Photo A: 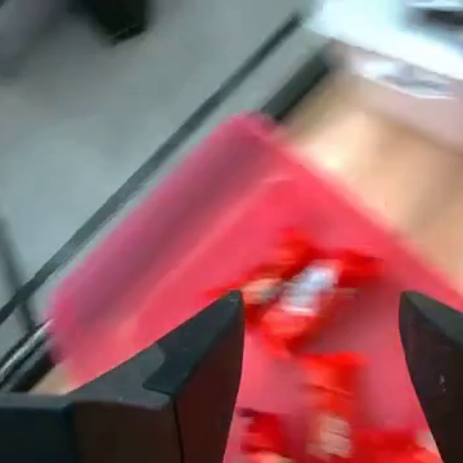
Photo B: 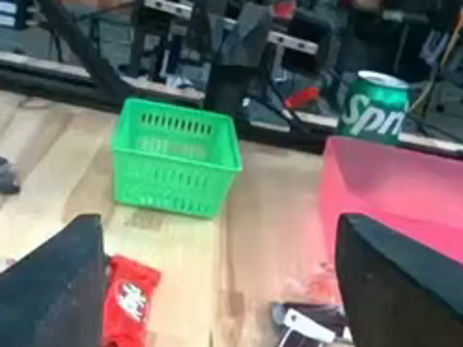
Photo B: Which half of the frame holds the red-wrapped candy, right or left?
left
